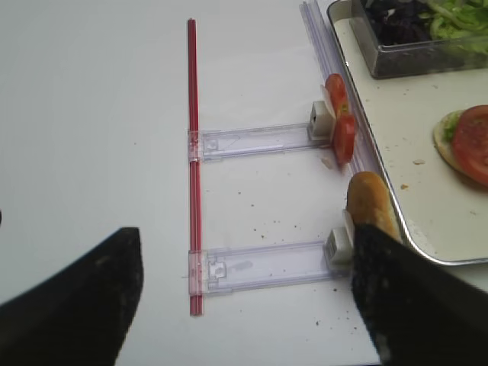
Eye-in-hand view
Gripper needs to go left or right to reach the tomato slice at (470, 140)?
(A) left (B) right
B
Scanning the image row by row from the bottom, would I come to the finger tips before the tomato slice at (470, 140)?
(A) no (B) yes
B
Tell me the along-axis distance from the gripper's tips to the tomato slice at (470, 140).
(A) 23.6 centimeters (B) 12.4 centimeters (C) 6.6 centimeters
A
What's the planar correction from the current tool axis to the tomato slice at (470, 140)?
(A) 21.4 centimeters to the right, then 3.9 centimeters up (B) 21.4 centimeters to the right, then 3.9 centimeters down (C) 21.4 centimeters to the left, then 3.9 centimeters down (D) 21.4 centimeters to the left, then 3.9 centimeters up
B
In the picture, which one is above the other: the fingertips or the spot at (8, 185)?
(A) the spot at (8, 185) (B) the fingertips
A
